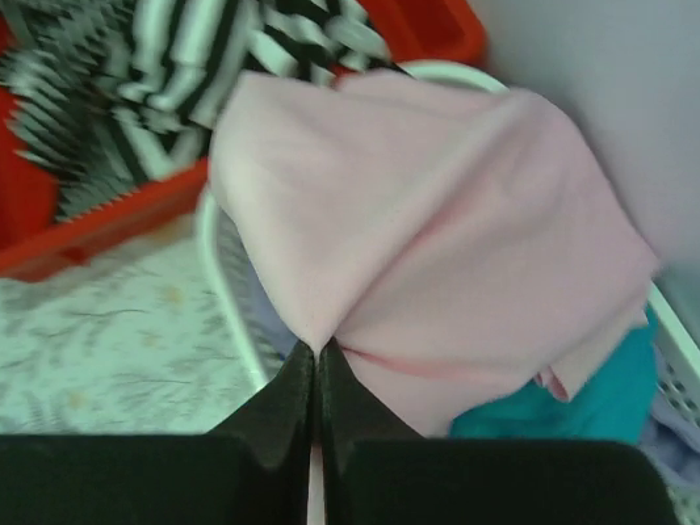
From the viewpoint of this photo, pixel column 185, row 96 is 0.396 meters away.
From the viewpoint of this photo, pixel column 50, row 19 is 0.411 meters away.
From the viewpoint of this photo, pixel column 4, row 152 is 0.467 meters away.
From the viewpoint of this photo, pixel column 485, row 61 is 0.398 meters away.
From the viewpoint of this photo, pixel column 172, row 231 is 0.440 meters away.
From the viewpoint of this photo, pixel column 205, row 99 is 0.394 meters away.
